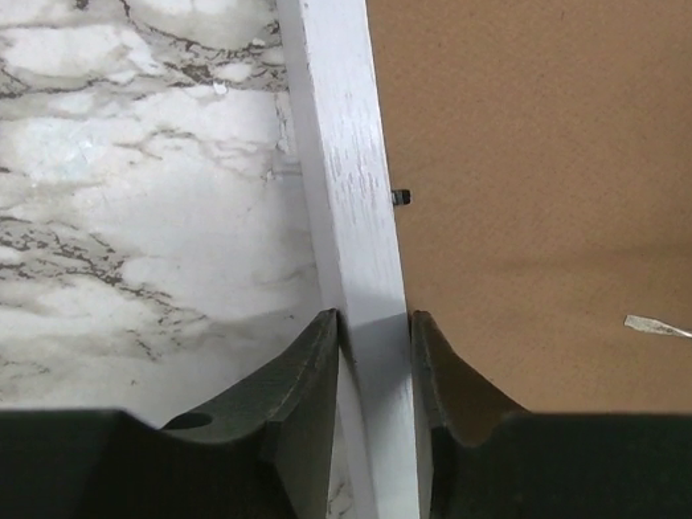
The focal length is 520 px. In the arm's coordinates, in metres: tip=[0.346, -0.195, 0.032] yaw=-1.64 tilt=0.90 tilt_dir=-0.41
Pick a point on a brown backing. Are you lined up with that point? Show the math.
Brown backing: at (601, 98)
Spot straight below the gripper: (375, 323)
Gap right in the picture ≈ 0.084 m
Gap up in the picture ≈ 0.072 m
Picture right, in the arm's axes = (cos(yaw), sin(yaw)) = (cos(-1.64), sin(-1.64)) = (-0.069, -0.998)
Picture up, in the arm's axes = (-sin(yaw), cos(yaw)) = (0.998, -0.069)
Move = gap right × picture right + gap up × picture up = 0.084 × (-0.069, -0.998) + 0.072 × (0.998, -0.069) = (0.066, -0.089) m
New position = tip + move = (0.346, -0.195) + (0.066, -0.089) = (0.412, -0.284) m
Length of the move = √(0.066² + (-0.089)²) = 0.111 m
Lined up (within 0.02 m)? 0.111 ≥ 0.02, so no
